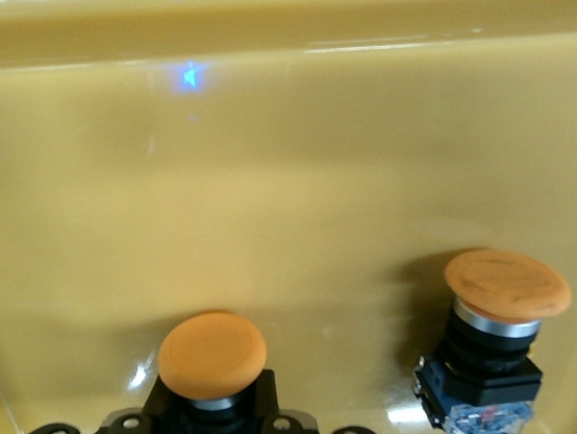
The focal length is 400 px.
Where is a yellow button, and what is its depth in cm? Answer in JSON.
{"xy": [212, 356], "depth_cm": 13.6}
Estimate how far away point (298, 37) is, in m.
0.120
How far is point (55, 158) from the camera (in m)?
0.130
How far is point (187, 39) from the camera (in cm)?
11.8
